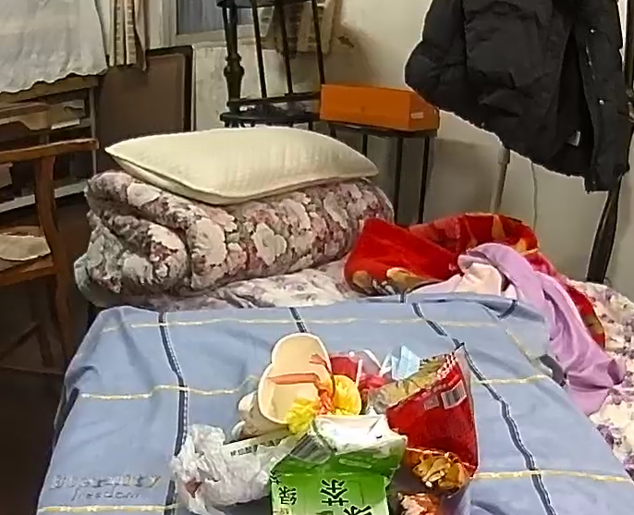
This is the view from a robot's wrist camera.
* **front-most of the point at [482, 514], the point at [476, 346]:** the point at [482, 514]
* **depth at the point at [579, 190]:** 160.1 centimetres
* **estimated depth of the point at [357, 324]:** 68.5 centimetres
